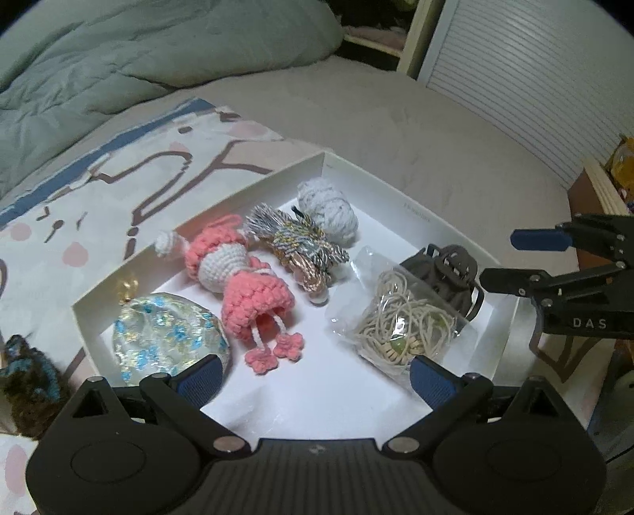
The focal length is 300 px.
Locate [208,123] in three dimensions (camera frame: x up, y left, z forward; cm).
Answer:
(26.7, 17.4, 39.9)

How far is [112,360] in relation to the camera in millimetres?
189

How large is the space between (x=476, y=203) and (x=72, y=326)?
0.585 m

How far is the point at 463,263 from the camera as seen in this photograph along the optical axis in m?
0.249

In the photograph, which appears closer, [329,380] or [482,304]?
[329,380]

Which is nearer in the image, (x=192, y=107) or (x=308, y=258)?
(x=308, y=258)

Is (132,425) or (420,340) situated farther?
(420,340)

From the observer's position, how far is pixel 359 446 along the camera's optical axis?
0.203ft

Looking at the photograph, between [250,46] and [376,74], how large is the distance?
39.7cm

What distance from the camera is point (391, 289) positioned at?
0.756ft

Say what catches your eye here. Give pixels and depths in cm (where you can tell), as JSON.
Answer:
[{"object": "louvred door", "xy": [535, 79]}, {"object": "grey yarn knot", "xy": [327, 210], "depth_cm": 27.6}, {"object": "brocade pouch", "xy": [167, 345], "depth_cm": 19.0}, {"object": "pink crochet doll", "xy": [246, 285], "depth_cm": 20.3}, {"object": "white tray", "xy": [238, 195], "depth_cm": 26.7}]

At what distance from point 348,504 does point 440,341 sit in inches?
7.70

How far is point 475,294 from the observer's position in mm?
265

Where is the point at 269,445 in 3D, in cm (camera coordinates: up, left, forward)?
(-3.7, 1.1, 6.2)

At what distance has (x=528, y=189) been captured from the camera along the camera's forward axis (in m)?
0.529

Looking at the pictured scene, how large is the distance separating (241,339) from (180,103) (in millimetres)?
533

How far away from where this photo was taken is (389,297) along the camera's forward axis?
227 mm

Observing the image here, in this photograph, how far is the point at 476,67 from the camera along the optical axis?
0.628 metres
